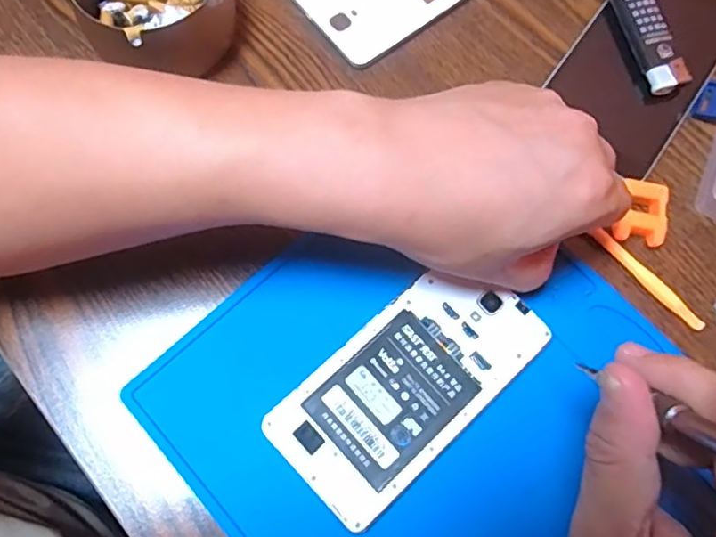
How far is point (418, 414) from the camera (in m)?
0.291
